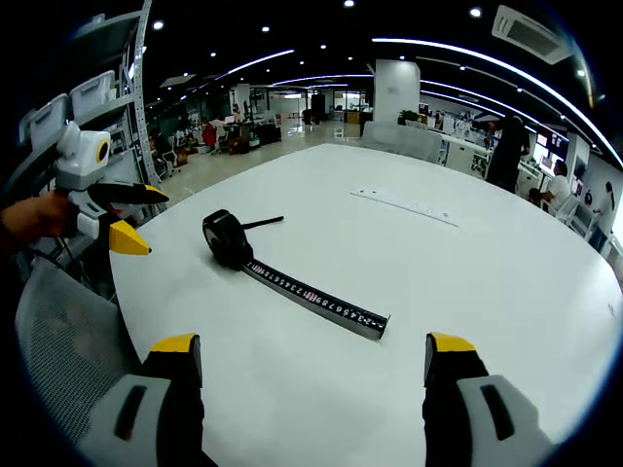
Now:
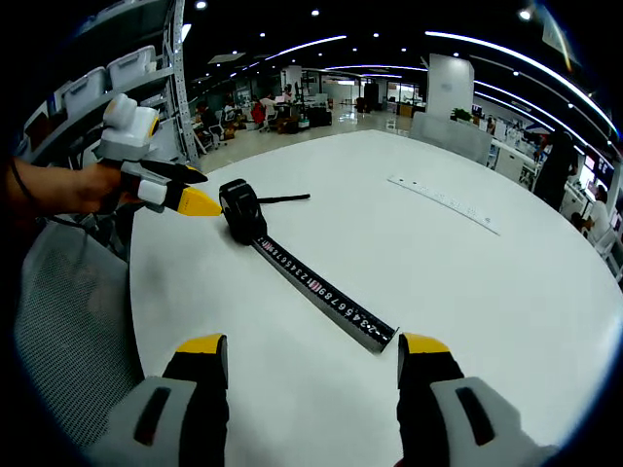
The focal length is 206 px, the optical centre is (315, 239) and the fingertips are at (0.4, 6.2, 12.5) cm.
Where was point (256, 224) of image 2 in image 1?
[244, 250]
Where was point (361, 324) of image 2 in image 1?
[358, 319]
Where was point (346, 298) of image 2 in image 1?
[340, 301]
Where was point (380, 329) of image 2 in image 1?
[375, 320]
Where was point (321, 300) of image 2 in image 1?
[320, 307]
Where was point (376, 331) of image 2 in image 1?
[372, 322]
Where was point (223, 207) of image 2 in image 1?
[208, 238]
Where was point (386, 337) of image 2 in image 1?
[381, 325]
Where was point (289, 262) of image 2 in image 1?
[282, 280]
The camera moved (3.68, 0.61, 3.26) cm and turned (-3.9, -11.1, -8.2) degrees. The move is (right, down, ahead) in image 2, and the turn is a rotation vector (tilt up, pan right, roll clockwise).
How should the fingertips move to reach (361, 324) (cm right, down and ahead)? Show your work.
Same point in image 1: (358, 319)
Lens distortion: small
With the camera's turn undone = (358, 319) rotated by (3.9, 11.1, 8.2) degrees = (389, 316)
Parallax in x = 389 - 361 = 28 px
Pixels from centre = 389 - 315 = 74 px
Depth = (focal length · move right - pixels from centre · move ahead) / parallax = (206 · 3.68 - 74 · 3.26) / 28 = (758.08 - 241.24) / 28 = 516.84 / 28 = 18.5 cm
Right of the camera ≈ 4.5 cm
Down from the camera ≈ 8.3 cm
Offset = (right, down, depth) - fingertips = (4.5, 8.3, 18.5) - (0.4, 6.2, 12.5) = (4.1, 2.1, 6.0) cm
Is that point where the fingertips would close? no
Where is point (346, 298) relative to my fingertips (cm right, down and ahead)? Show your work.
Same point in image 1: (340, 301)
Lens distortion: small
With the camera's turn undone = (340, 301) rotated by (3.9, 11.1, 8.2) degrees = (373, 294)
Parallax in x = 373 - 346 = 27 px
Pixels from centre = 373 - 315 = 58 px
Depth = (focal length · move right - pixels from centre · move ahead) / parallax = (206 · 3.68 - 58 · 3.26) / 27 = (758.08 - 189.08) / 27 = 569 / 27 = 21.1 cm
Right of the camera ≈ 3.3 cm
Down from the camera ≈ 6.3 cm
Offset = (right, down, depth) - fingertips = (3.3, 6.3, 21.1) - (0.4, 6.2, 12.5) = (2.9, 0.1, 8.6) cm
Is that point where the fingertips would close? no
